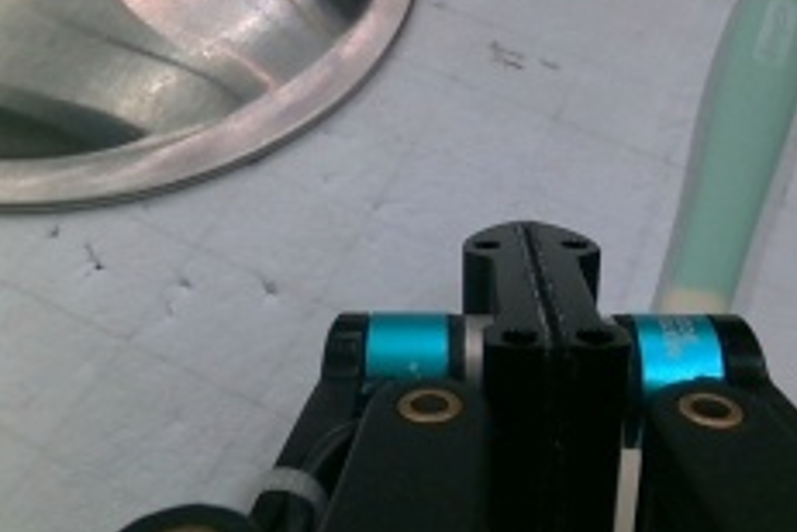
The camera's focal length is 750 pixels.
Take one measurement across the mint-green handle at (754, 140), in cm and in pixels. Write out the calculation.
Actual size ~ 1.8 cm
Opposite edges: (699, 126), (786, 148)
Apparent size = sqrt((786 - 699)**2 + (148 - 126)**2) = 90 px
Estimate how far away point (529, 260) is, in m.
0.095
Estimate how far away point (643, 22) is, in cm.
17.3
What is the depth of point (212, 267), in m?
0.128
